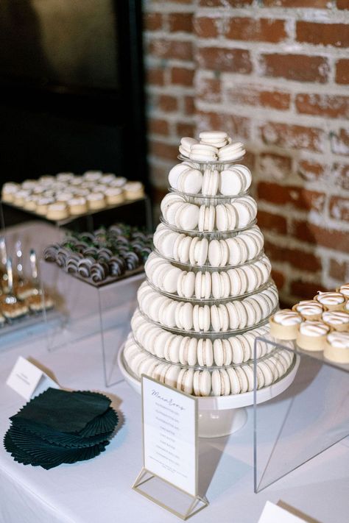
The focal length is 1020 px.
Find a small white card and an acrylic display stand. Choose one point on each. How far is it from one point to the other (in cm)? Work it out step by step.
Small white card: at (170, 435), depth ≈ 151.2 cm
Acrylic display stand: at (93, 314), depth ≈ 218.0 cm
Offset across the image ≈ 22.0 cm
Depth offset = 218.0 - 151.2 = 66.8 cm
Total distance = sqrt(offset across the image^2 + depth offset^2) = sqrt(22.0^2 + 66.8^2) = 70.3 cm
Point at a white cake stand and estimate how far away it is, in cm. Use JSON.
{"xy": [224, 405], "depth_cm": 158.6}
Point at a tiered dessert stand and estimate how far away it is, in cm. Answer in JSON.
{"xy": [143, 319], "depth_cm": 168.4}
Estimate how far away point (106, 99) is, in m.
2.610
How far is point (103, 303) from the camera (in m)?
2.226
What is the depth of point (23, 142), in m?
2.909
